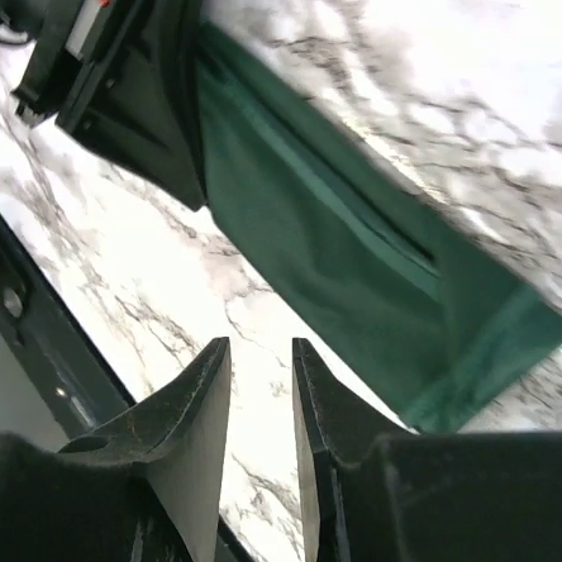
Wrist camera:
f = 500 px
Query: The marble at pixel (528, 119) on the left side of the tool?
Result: No
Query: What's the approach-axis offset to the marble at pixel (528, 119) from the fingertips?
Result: 8.5 centimetres
